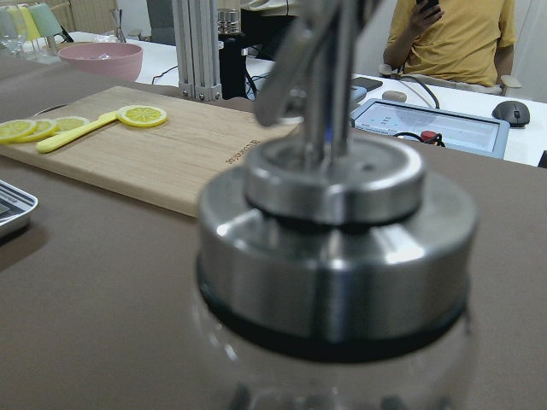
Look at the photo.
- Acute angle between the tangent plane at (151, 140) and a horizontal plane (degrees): 0
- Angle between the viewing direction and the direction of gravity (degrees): 57
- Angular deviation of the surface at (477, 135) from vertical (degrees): 88
